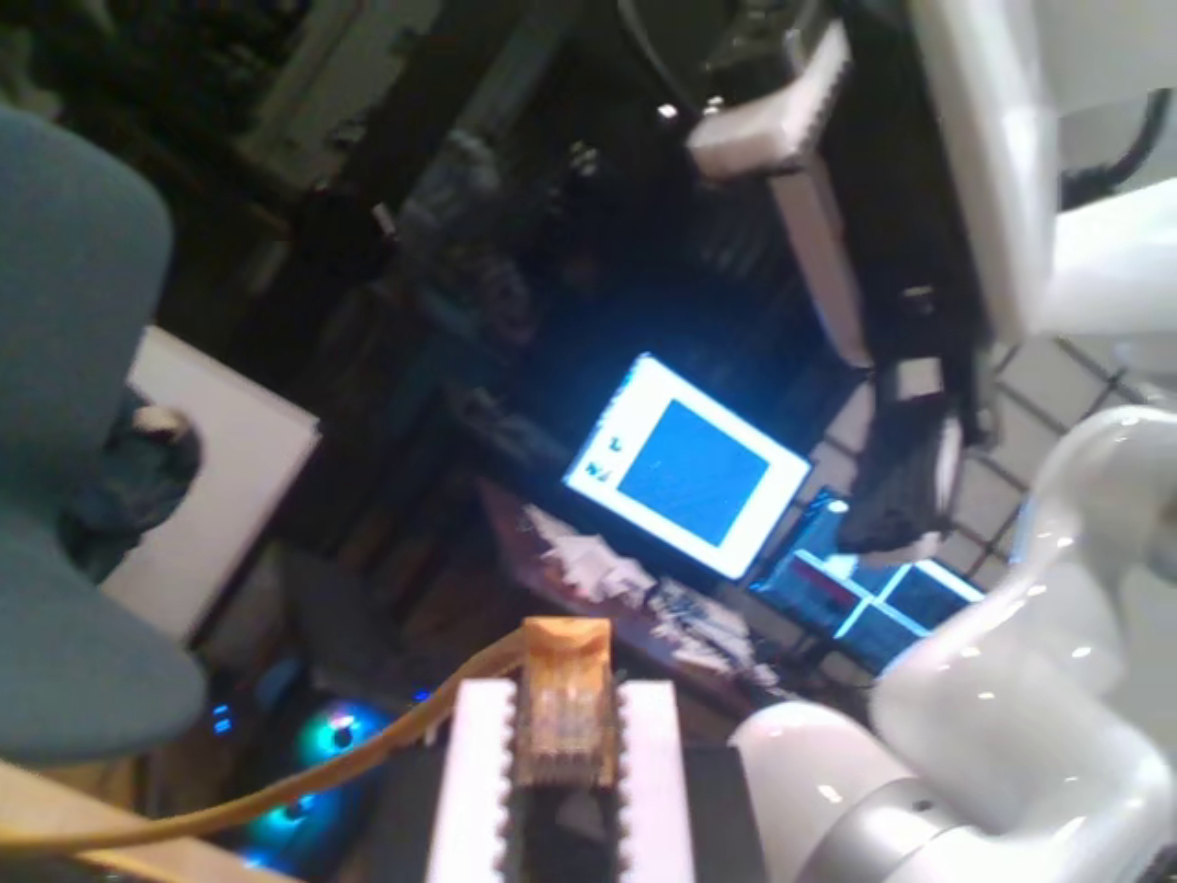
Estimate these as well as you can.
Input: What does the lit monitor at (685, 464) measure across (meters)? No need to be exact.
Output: 0.29 m
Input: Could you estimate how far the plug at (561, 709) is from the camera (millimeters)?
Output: 125 mm
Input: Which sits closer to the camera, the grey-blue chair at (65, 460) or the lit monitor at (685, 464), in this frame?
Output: the grey-blue chair
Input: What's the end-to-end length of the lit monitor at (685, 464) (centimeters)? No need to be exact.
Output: 42 cm
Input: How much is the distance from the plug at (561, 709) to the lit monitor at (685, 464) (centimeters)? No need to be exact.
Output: 213 cm
